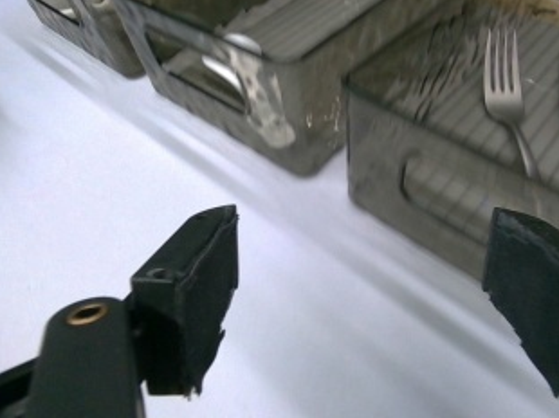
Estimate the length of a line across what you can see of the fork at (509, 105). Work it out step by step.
Physical size ≈ 2.2 cm
Endpoints: (488, 109), (523, 103)
Size in the image = √((523 - 488)² + (109 - 103)²) = 36 px
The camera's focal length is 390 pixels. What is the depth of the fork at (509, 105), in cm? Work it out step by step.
Depth = focal length × physical size / size in the image = 390 × 2.2 / 36 = 23.8 cm
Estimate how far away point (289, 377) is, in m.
0.161
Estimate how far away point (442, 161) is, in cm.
14.2
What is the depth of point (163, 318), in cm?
6.7
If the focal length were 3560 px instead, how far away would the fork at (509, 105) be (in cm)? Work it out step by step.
Depth = focal length × physical size / size in the image = 3560 × 2.2 / 36 = 217.6 cm
